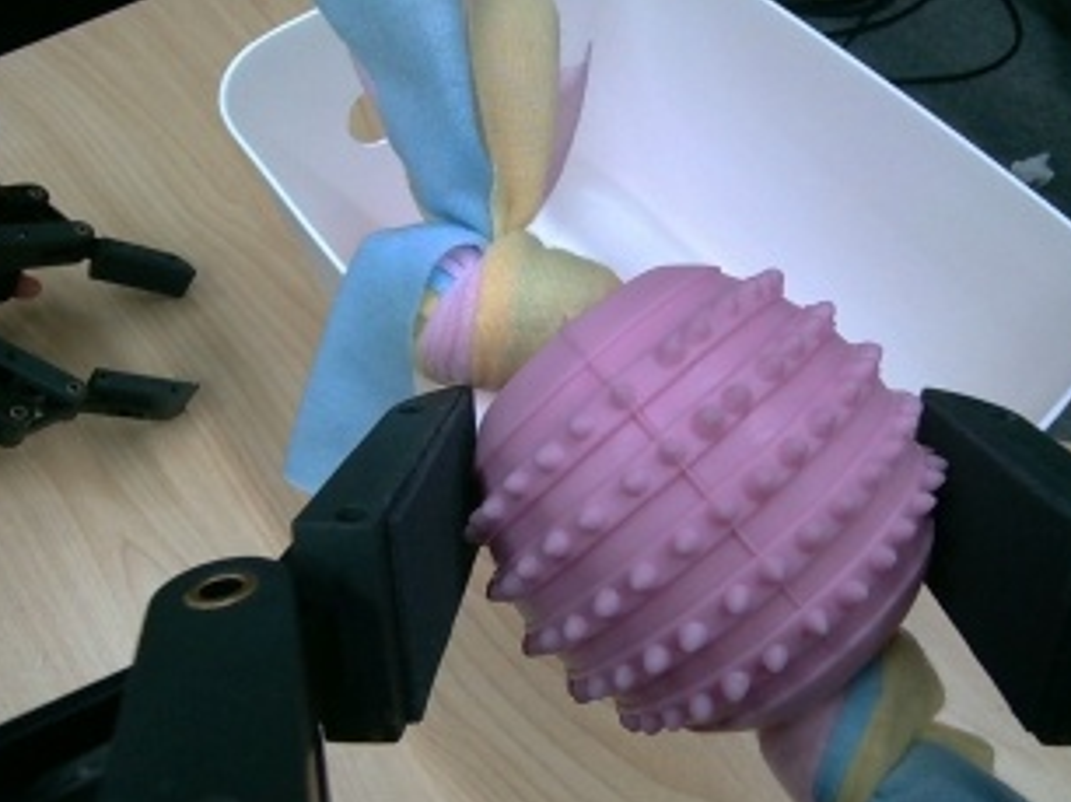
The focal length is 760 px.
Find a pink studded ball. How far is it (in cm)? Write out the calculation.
Location: (698, 485)
Opposite edges: (548, 345), (862, 660)
Size in pixels = sqrt((862 - 548)^2 + (660 - 345)^2) = 445 px
Real size ≈ 4.9 cm
Distance from the camera = focal length * real size / size in pixels = 760 * 4.9 / 445 = 8.4 cm
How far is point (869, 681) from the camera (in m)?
0.085
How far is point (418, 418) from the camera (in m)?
0.088
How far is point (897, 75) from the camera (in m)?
1.465
